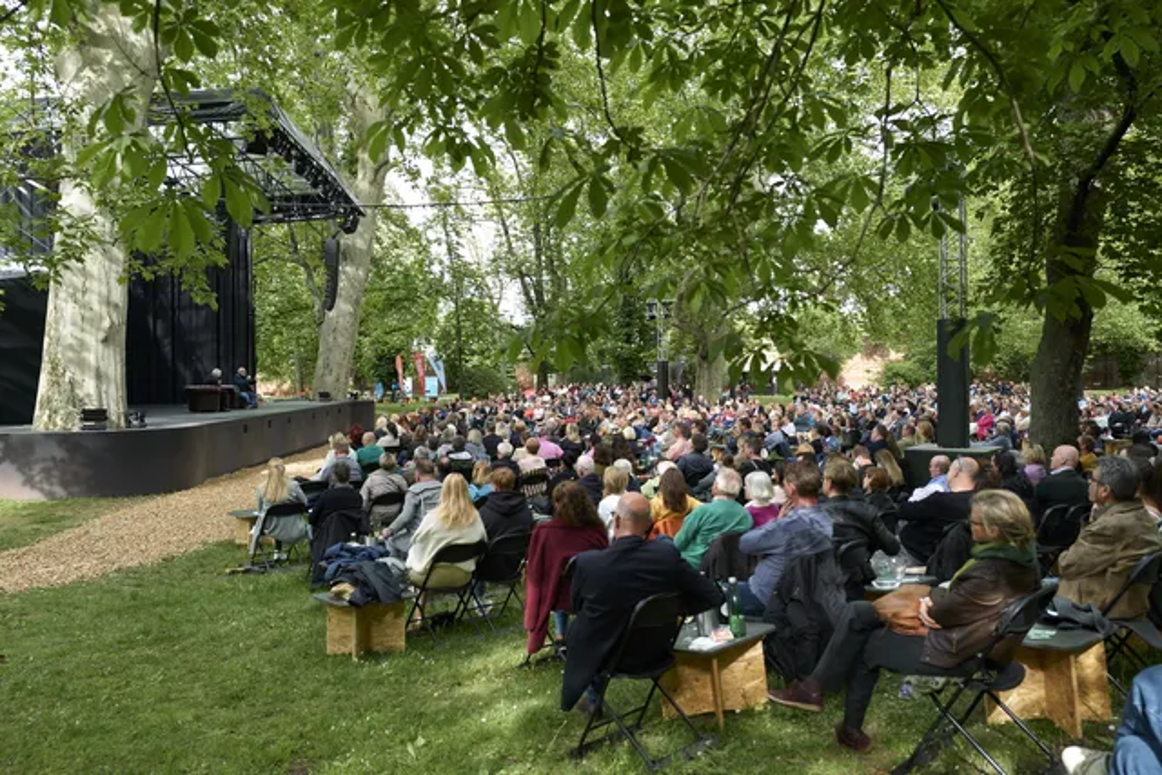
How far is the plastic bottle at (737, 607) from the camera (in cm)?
466.4
